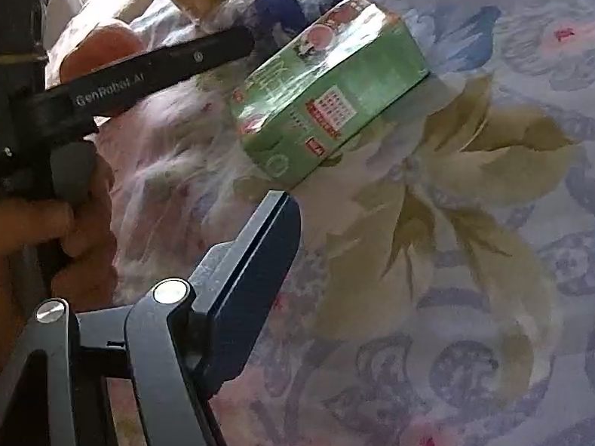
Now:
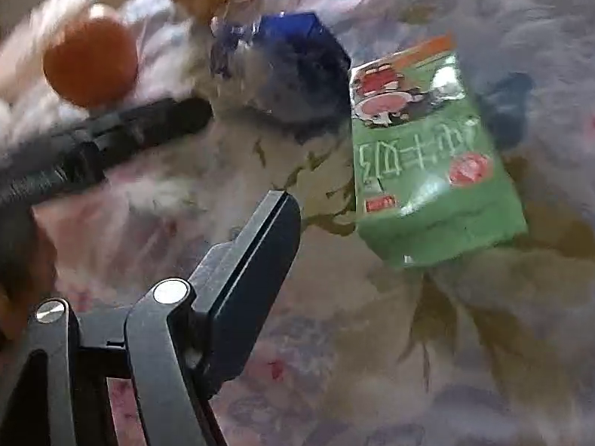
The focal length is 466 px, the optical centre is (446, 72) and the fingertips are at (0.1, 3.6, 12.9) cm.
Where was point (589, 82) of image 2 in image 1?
[551, 4]
